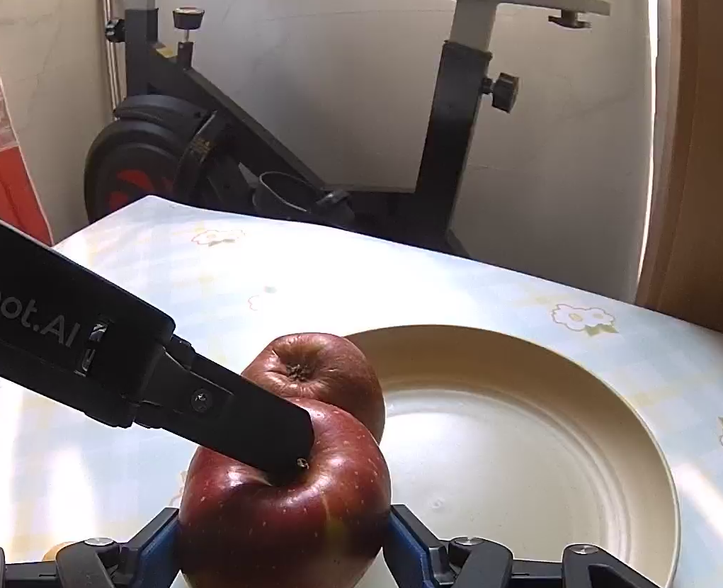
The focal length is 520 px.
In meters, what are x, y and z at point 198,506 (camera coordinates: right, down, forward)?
(-0.035, 0.046, 0.104)

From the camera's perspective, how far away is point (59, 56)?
1.03 meters

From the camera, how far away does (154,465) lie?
0.756 feet

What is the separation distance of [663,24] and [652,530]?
47.6 cm

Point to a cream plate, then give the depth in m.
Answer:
(557, 436), 0.228 m

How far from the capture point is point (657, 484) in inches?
7.09

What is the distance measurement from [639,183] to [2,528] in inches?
39.88

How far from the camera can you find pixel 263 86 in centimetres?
111.2

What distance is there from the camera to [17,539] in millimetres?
187

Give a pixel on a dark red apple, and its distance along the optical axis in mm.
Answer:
(281,535), 99 mm

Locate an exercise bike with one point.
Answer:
(238, 131)

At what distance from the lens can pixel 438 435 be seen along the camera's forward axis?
0.773ft

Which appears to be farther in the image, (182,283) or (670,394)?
(182,283)

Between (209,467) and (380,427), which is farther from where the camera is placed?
(380,427)

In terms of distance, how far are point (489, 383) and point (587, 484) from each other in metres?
0.07

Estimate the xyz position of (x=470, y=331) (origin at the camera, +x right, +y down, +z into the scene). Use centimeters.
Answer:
(5.5, 1.8, 26.4)

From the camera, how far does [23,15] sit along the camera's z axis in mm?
918

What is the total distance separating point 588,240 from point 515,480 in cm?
85.9

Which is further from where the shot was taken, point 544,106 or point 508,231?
point 508,231

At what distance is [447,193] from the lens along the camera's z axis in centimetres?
74.9
